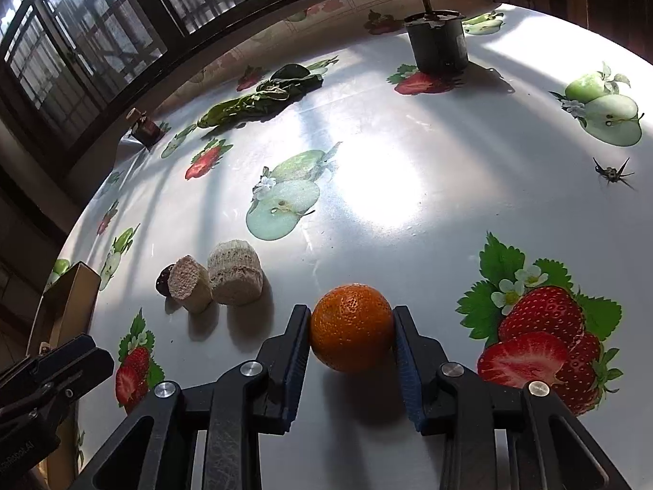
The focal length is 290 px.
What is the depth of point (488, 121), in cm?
18.7
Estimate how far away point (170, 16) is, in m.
0.878
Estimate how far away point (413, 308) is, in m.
0.130
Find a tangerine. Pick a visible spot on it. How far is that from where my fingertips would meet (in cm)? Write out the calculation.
Where the fingertips would meet: at (350, 317), depth ≈ 12.9 cm
Tangerine: at (351, 321), depth ≈ 10.3 cm
Ahead = object depth − fingertip depth = 10.3 − 12.9 = -2.6 cm
Right of the fingertips ≈ 0.0 cm
Down from the fingertips ≈ -0.6 cm
Distance = √(ahead² + right² + down²) = √((-2.6)² + 0.0² + (-0.6)²) = 2.7 cm
